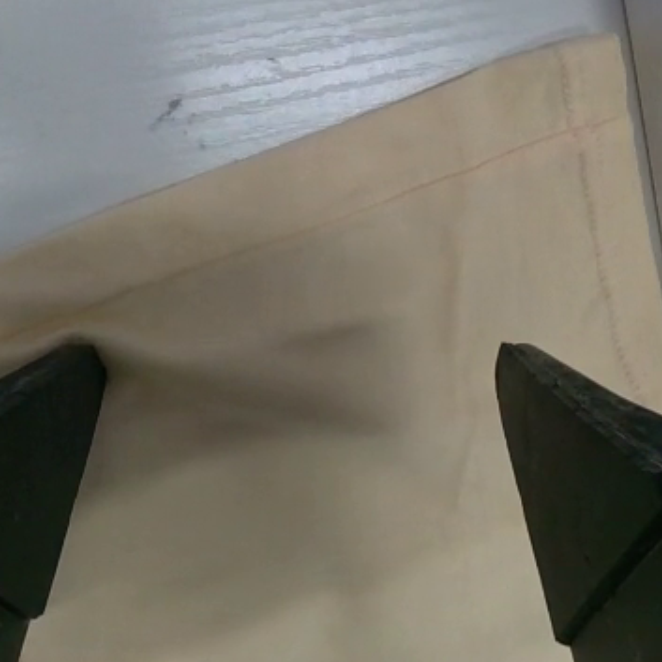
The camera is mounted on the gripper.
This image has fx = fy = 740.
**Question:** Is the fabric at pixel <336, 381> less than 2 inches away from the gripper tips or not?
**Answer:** Yes

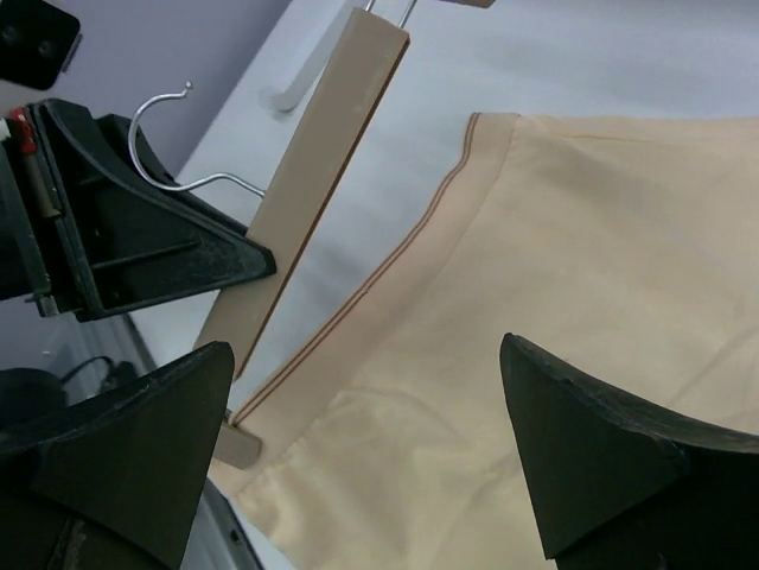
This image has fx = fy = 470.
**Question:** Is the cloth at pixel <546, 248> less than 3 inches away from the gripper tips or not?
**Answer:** No

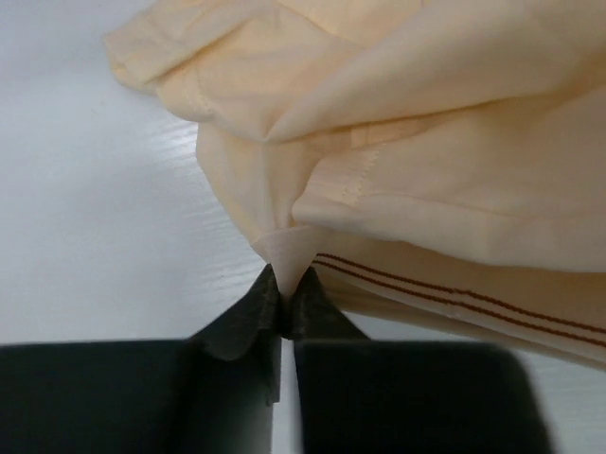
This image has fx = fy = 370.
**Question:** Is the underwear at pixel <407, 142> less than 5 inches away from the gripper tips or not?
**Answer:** Yes

